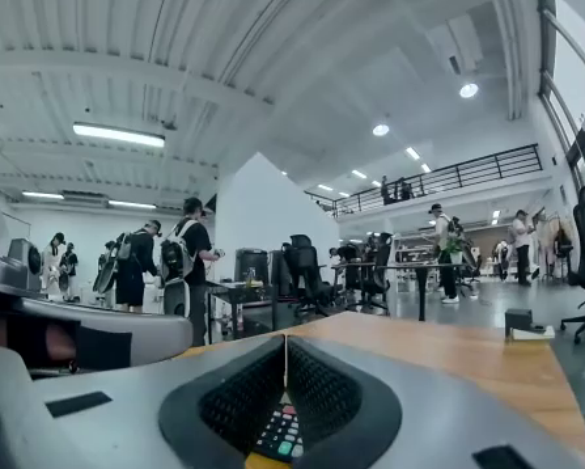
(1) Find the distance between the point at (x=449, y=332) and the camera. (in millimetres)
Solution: 638 mm
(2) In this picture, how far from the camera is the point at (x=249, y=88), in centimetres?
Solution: 187.2 cm
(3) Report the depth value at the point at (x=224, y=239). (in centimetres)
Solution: 335.1 cm
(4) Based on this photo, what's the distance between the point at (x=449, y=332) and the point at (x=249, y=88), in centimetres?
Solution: 260.3 cm
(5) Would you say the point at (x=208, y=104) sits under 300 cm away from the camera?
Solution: yes
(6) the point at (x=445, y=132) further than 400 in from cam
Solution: no
